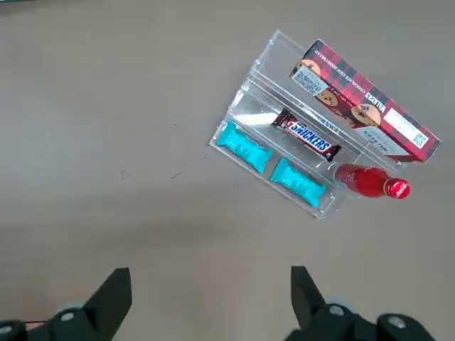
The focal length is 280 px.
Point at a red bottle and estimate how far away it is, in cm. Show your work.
Location: (372, 182)
Opposite edges: (370, 197), (374, 167)
Apparent span = sqrt((374 - 370)**2 + (197 - 167)**2) = 30 px
Actual span ~ 4.9 cm
Depth = focal length * actual span / apparent span = 280 * 4.9 / 30 = 45.7 cm
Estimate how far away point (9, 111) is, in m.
0.633
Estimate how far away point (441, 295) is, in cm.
66.1
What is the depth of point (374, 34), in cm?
61.3
